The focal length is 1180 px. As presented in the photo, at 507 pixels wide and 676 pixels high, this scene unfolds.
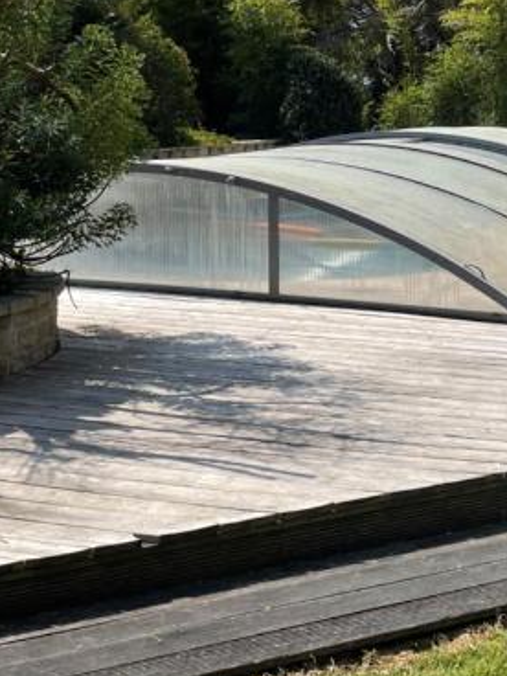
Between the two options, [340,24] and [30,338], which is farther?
[340,24]

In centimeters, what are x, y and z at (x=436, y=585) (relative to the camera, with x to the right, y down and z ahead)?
(57, 76, 375)

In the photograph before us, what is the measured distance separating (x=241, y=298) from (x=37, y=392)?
9.32 feet

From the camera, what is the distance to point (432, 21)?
22.8 m

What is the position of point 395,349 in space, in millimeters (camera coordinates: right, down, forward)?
(822, 67, 6822)

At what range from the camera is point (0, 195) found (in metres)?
6.20

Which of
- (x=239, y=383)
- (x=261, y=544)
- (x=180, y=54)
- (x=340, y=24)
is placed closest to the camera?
(x=261, y=544)

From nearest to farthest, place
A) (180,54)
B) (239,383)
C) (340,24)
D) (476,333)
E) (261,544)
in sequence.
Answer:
(261,544), (239,383), (476,333), (180,54), (340,24)

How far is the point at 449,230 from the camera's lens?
8.29 meters

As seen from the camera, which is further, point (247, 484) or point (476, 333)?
point (476, 333)

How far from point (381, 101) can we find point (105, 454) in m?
18.7

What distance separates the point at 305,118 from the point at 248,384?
51.5 feet

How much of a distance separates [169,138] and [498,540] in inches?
622

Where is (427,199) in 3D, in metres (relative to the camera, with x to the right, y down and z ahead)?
(1.31, -1.04, 8.82)

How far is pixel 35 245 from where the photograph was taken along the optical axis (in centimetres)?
686

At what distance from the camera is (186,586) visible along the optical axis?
3878 millimetres

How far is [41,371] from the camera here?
644 cm

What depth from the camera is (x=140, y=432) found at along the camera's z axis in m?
5.15

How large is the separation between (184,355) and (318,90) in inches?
596

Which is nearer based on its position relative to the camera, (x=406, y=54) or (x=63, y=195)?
(x=63, y=195)

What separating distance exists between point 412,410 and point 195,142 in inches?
552

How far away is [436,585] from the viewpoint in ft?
12.3

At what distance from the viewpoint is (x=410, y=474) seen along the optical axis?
4.38 meters
